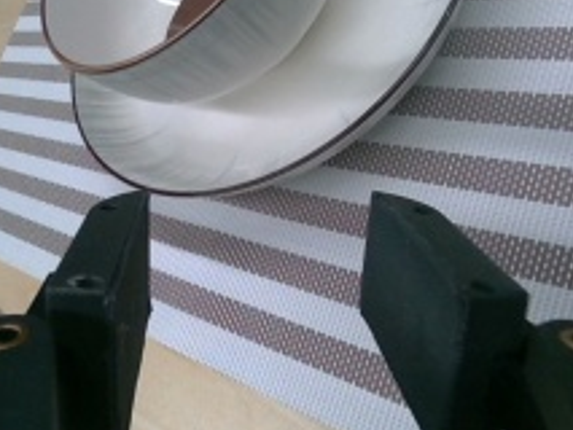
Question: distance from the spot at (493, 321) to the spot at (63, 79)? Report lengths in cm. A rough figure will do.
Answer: approximately 30 centimeters

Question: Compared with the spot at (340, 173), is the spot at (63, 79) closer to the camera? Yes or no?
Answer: no

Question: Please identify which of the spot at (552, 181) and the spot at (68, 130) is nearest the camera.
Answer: the spot at (552, 181)

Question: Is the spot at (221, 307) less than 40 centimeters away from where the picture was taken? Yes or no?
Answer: yes

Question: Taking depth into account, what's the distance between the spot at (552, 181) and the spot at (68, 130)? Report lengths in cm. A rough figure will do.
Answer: approximately 23 centimeters

